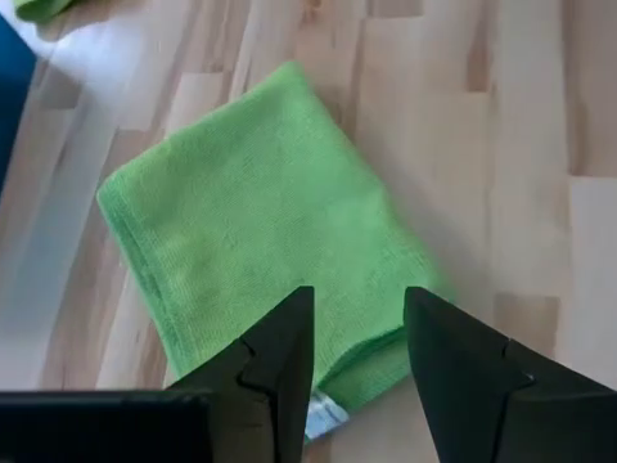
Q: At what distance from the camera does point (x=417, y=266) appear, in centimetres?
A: Roughly 20.8 centimetres.
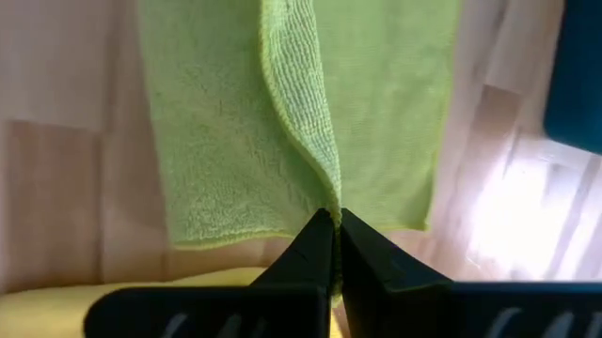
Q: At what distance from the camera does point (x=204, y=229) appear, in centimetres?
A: Roughly 17.6 centimetres.
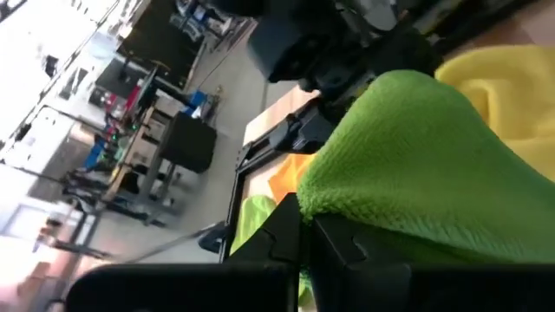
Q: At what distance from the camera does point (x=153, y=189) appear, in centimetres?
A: Roughly 337.8 centimetres.
